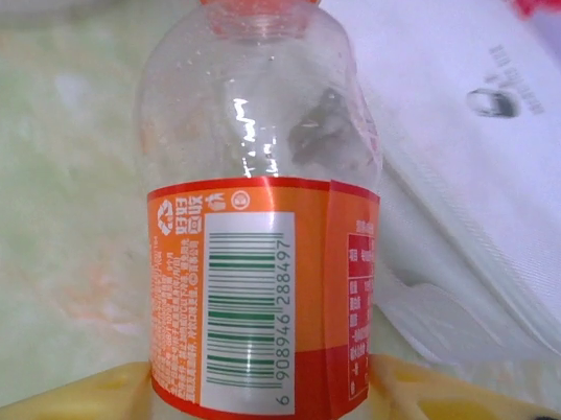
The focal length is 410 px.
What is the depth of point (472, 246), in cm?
18.5
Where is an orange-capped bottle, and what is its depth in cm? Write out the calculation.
Position in the image: (258, 133)
Endpoints: (148, 219), (376, 219)
Span in the image = 376 - 148 = 228 px
Real span: about 4.6 cm
Distance from the camera = focal length * real span / span in the image = 410 * 4.6 / 228 = 8.3 cm
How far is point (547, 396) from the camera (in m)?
0.299
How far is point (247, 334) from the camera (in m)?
0.066
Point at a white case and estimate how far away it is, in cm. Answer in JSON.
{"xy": [475, 109], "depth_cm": 22.6}
